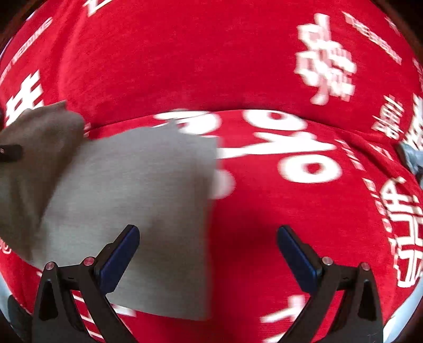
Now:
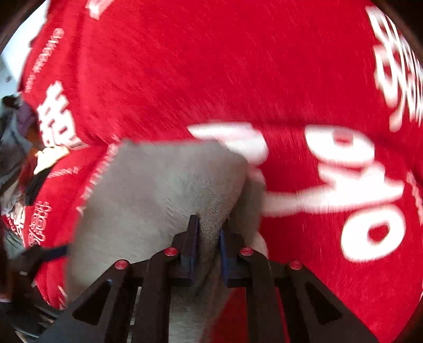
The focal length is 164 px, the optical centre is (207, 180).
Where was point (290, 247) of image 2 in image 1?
[246, 177]
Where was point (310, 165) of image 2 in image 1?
[252, 131]
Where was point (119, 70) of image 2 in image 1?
[106, 64]
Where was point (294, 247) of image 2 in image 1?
[249, 177]
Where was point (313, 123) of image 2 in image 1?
[252, 105]
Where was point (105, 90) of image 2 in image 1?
[89, 80]
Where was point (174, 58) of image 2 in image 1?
[155, 58]
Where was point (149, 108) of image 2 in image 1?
[126, 97]
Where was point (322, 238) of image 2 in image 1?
[268, 171]
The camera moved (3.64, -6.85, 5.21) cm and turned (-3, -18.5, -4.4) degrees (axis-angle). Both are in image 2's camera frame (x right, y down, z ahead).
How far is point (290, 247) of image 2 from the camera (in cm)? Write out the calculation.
Match in image 1: (246, 177)
Lens distortion: too large to triangulate
Depth by eye ≈ 12.5 cm
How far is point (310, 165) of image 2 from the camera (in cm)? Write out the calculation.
Match in image 1: (252, 131)
Lens distortion: too large to triangulate
Depth by eye ≈ 16.7 cm
